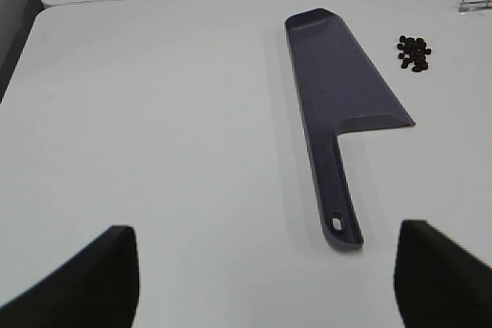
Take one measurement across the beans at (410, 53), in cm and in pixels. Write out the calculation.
Physical size ≈ 3.2 cm
Endpoints: (399, 52), (427, 56)
Size in the image = √((427 - 399)² + (56 - 52)²) = 28 px
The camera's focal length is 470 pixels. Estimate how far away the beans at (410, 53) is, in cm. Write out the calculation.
Distance = focal length × physical size / size in the image = 470 × 3.2 / 28 = 53.7 cm
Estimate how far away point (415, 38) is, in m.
0.57
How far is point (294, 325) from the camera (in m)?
0.35
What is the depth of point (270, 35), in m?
0.60
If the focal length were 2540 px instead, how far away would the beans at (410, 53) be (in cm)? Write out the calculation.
Distance = focal length × physical size / size in the image = 2540 × 3.2 / 28 = 290.3 cm
